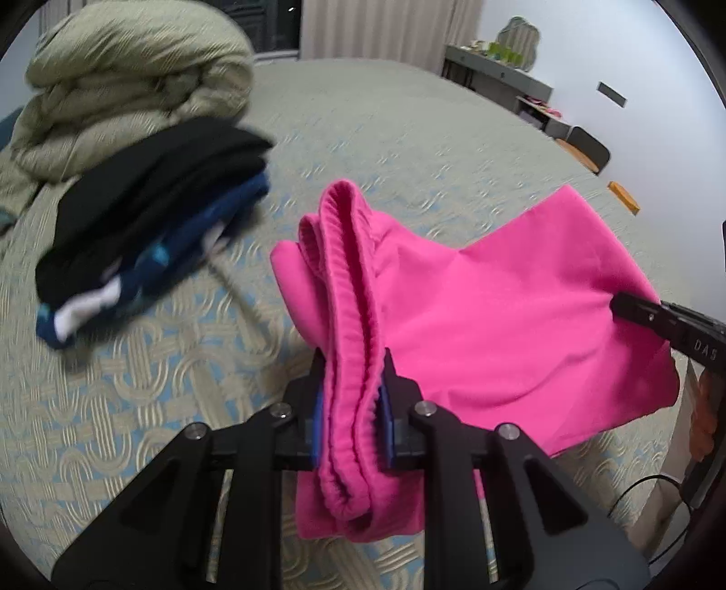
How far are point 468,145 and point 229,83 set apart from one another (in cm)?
50.3

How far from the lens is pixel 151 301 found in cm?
22.1

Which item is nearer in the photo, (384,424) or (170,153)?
(384,424)

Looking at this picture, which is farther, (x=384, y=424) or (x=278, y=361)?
(x=278, y=361)

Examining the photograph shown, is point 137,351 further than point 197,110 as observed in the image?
No

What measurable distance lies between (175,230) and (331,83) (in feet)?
2.440

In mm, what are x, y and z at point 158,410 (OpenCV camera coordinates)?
(-155, 97, 166)

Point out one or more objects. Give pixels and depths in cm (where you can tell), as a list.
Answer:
- pink pants (490, 318)
- patterned bedspread (114, 409)
- desk (499, 73): 148.6 cm
- rolled olive duvet (136, 82)

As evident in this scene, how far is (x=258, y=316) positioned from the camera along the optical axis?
227 mm

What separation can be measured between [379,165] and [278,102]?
37.3cm

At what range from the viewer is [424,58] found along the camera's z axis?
1774mm

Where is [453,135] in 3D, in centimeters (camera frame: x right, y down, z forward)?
(22.1, -33.5, 51.1)

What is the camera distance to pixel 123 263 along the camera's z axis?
19.1cm

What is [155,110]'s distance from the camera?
1.239 ft

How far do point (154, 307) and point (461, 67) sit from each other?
288.7 centimetres

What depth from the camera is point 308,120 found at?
0.475m

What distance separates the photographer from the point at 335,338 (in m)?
0.099

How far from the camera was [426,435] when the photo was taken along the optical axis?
0.069 metres
